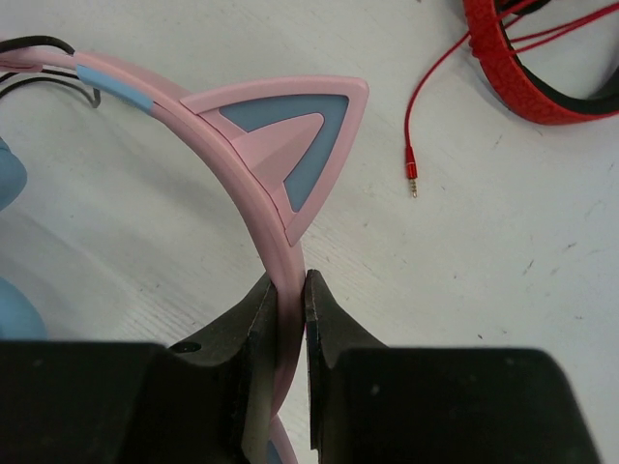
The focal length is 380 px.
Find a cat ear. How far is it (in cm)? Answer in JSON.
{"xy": [291, 128], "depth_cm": 10.6}
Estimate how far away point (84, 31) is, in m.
0.247
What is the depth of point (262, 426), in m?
0.095
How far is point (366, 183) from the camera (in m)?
0.279
